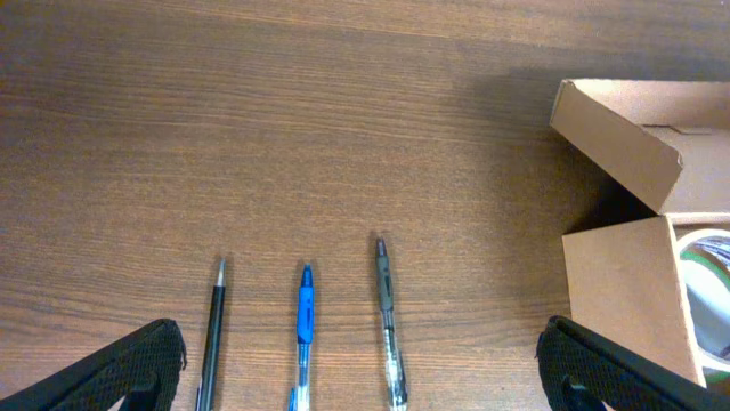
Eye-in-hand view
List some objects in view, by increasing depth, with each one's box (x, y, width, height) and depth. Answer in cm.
cardboard box: [551, 80, 179, 306], 21.0 cm
black pen: [195, 258, 31, 153], 26.2 cm
blue pen: [289, 264, 26, 147], 26.9 cm
gray pen: [376, 237, 31, 174], 27.6 cm

